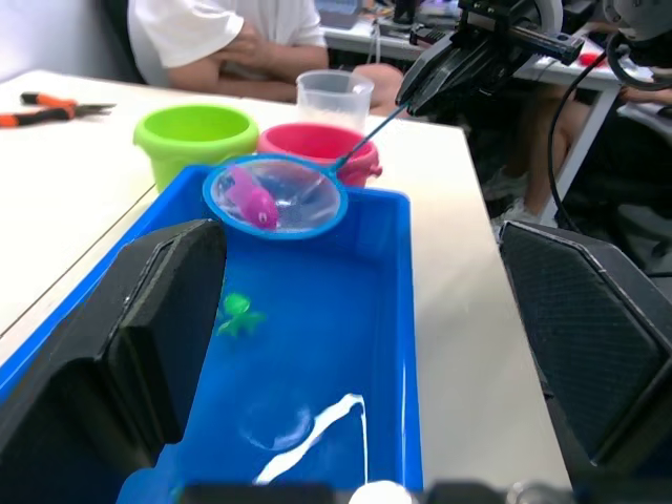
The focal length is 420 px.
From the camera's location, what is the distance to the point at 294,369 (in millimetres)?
273

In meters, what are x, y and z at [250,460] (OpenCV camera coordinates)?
(-0.046, 0.117, 0.228)

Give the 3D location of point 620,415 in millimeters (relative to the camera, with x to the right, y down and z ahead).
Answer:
(44, 25, 62)

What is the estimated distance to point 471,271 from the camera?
0.400 meters

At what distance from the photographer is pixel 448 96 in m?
0.294

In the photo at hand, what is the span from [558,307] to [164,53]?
0.904m

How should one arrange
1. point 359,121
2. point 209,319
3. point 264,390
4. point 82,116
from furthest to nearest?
point 82,116 > point 359,121 > point 264,390 > point 209,319

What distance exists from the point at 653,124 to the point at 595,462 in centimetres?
144.1

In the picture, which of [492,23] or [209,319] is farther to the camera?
[492,23]

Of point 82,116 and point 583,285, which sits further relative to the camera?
point 82,116

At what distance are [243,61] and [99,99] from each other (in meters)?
0.301

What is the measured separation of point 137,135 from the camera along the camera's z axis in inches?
14.63

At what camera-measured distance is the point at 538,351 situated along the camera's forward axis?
84 mm

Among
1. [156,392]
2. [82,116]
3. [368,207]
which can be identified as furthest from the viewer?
[82,116]

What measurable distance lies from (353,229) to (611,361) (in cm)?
29.1

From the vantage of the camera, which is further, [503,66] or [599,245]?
[503,66]

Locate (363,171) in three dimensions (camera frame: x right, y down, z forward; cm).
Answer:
(2.6, -6.6, 34.3)

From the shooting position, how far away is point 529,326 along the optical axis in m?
0.087

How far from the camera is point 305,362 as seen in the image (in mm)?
277

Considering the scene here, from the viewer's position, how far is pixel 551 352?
79mm

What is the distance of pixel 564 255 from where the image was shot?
74 millimetres

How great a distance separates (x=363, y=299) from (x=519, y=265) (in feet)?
0.807

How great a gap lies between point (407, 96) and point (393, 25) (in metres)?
1.088
